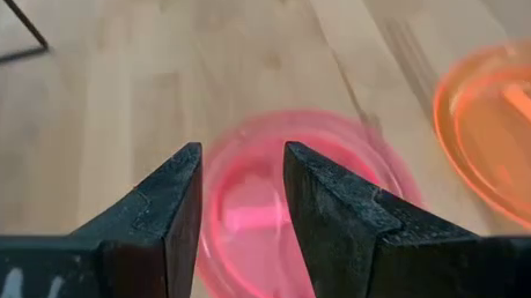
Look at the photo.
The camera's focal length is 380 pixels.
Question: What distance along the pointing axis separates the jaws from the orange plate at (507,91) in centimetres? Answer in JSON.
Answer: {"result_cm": 16.9}

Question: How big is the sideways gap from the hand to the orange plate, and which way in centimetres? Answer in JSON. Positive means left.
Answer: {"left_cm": -21.2}

